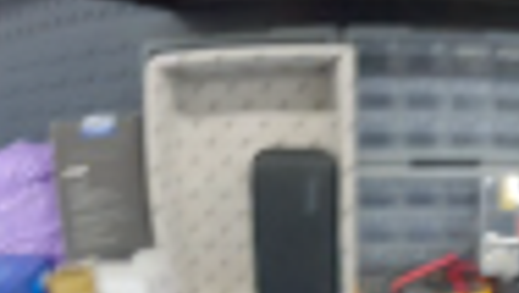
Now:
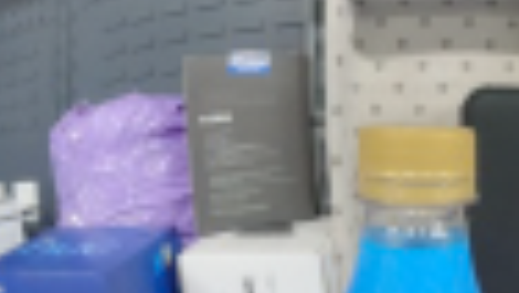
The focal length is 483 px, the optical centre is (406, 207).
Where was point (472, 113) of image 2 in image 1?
[257, 169]
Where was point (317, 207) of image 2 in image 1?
[150, 240]
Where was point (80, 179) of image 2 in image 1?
out of view
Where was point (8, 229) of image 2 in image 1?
out of view
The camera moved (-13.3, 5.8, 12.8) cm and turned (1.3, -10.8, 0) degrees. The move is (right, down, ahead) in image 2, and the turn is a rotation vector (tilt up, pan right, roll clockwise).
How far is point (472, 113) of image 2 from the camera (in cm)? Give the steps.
Same point in image 1: (257, 169)
Lens distortion: too large to triangulate
Depth ≈ 44.4 cm
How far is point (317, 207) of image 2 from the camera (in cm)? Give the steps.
Same point in image 1: (150, 240)
Lens distortion: too large to triangulate
Depth ≈ 55.5 cm
